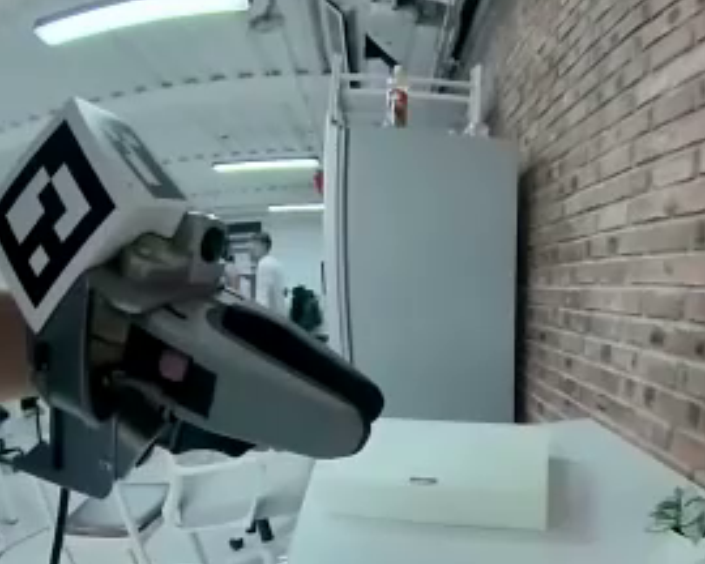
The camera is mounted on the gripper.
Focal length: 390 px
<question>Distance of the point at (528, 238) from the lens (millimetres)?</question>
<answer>1227</answer>
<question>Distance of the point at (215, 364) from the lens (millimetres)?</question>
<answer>164</answer>
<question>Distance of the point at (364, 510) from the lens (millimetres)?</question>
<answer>493</answer>
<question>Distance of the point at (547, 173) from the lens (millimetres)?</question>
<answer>1087</answer>
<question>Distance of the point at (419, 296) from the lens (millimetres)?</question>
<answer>1160</answer>
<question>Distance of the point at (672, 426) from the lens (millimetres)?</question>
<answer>466</answer>
